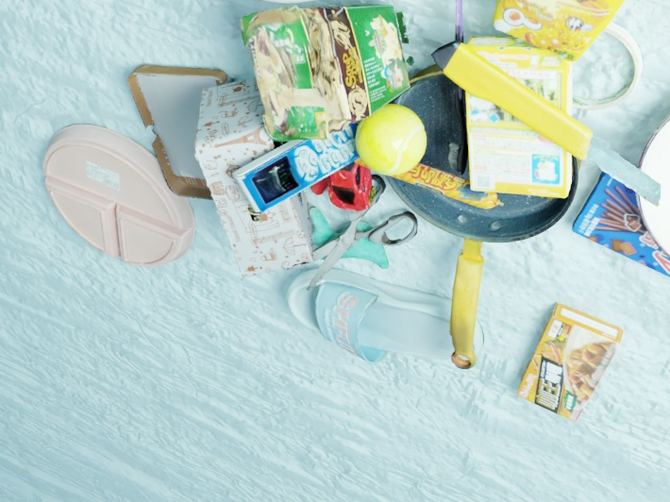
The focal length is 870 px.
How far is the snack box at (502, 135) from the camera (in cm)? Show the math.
Edges: (517, 39), (517, 194)
True size: about 13.3 cm
Apparent size = 194 - 39 = 155 px
Depth = focal length * true size / apparent size = 870 * 13.3 / 155 = 74.7 cm
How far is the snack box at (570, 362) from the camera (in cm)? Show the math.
Edges: (590, 316), (547, 409)
True size: about 11.5 cm
Apparent size = sqrt((590 - 547)^2 + (409 - 316)^2) = 102 px
Depth = focal length * true size / apparent size = 870 * 11.5 / 102 = 98.1 cm
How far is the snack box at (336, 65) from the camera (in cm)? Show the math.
Edges: (253, 72), (407, 72)
True size: about 13.9 cm
Apparent size = 407 - 253 = 154 px
Depth = focal length * true size / apparent size = 870 * 13.9 / 154 = 78.5 cm
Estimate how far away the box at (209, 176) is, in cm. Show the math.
Edges: (176, 66), (270, 271)
True size: about 24.6 cm
Apparent size = sqrt((270 - 176)^2 + (271 - 66)^2) = 226 px
Depth = focal length * true size / apparent size = 870 * 24.6 / 226 = 94.7 cm
